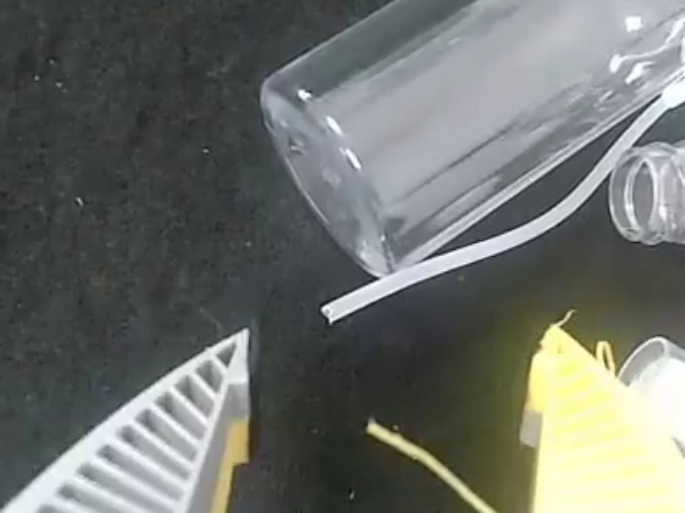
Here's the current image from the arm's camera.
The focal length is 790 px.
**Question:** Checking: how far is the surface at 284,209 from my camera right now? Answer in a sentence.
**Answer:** Along the camera's viewing axis, the surface at 284,209 is 0.161m out.

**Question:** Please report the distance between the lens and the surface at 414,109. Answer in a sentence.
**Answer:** The surface at 414,109 lies at roughly 0.130m from the camera.

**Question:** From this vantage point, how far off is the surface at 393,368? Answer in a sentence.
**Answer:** The surface at 393,368 lies at roughly 0.160m from the camera.

